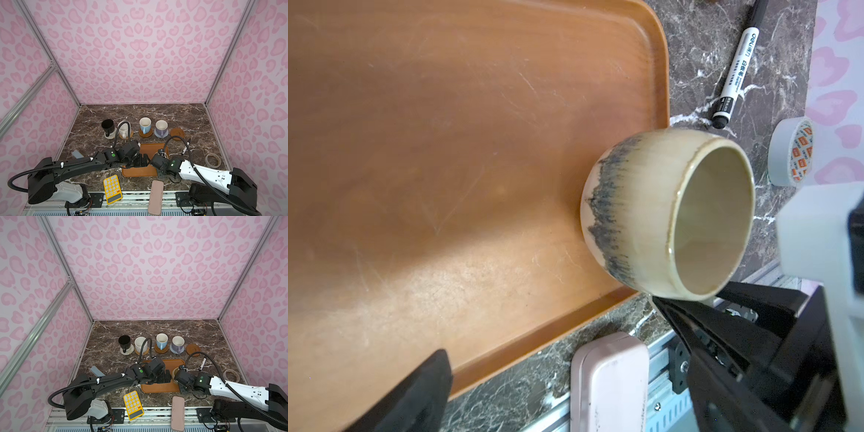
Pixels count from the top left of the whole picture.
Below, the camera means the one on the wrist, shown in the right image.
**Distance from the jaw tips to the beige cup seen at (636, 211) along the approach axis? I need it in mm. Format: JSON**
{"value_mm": 56}

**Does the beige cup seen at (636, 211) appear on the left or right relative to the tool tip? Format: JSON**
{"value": "right"}

